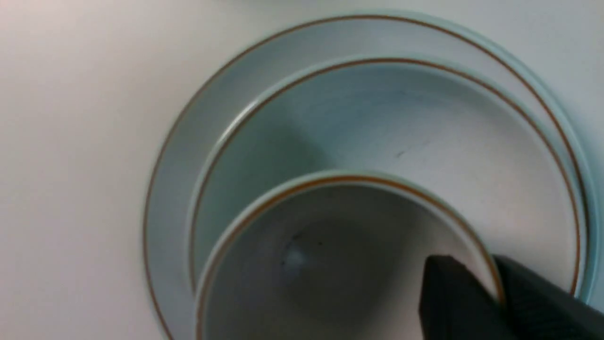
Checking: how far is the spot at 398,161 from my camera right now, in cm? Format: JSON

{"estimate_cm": 18.3}

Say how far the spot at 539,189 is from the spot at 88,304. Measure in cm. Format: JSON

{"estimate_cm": 21.1}

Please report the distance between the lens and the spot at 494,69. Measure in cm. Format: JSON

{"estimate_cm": 18.3}

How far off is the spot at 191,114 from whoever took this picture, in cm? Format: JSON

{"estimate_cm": 19.6}

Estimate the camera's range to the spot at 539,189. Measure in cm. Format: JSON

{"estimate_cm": 17.8}

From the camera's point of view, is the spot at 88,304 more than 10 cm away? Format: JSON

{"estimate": true}

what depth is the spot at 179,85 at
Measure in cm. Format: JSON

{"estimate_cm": 20.0}

